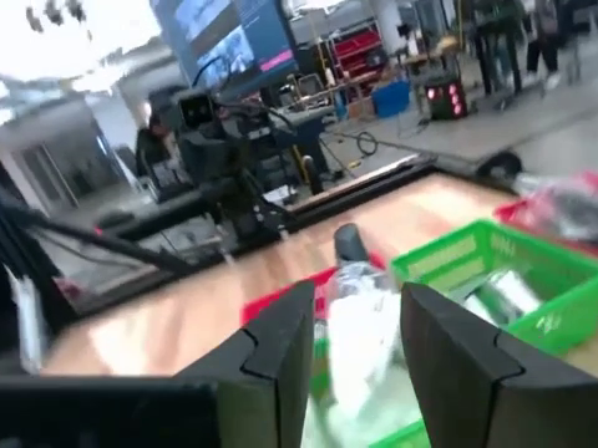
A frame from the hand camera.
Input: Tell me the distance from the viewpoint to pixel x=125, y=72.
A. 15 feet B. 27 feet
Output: A
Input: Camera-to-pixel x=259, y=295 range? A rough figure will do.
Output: 2 feet
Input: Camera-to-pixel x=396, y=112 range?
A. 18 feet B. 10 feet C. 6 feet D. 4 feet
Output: A
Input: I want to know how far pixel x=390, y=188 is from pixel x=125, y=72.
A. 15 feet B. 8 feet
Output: A
